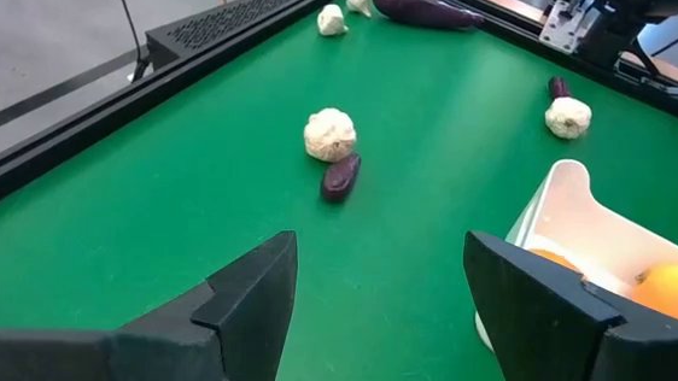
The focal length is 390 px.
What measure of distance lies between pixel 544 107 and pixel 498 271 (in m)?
0.459

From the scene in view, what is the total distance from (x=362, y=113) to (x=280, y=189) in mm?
135

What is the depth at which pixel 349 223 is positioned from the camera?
1.036ft

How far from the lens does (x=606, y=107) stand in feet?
1.634

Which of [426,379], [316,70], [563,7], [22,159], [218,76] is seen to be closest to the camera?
[426,379]

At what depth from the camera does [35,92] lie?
1518 mm

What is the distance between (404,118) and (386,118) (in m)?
0.021

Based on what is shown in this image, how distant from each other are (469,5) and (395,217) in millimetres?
458

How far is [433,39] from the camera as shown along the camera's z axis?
0.534m

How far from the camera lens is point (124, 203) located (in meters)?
0.294

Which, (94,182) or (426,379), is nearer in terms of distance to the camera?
(426,379)

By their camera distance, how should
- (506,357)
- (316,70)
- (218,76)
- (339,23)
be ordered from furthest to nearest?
1. (339,23)
2. (316,70)
3. (218,76)
4. (506,357)

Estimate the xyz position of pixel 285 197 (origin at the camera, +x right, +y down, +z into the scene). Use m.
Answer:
(-0.044, 0.005, 0.322)

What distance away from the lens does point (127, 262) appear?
0.872 feet

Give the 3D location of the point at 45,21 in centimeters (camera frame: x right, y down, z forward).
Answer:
(-136.1, -78.6, 181.0)

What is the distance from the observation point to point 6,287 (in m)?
0.243

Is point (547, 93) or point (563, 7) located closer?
point (547, 93)

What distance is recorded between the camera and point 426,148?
38.9 centimetres

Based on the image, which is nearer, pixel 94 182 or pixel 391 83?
pixel 94 182

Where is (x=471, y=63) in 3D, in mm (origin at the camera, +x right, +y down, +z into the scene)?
(175, -168, 511)

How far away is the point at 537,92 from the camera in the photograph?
0.493 m

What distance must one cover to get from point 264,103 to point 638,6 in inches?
18.17

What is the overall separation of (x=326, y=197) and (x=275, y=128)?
9.7 cm
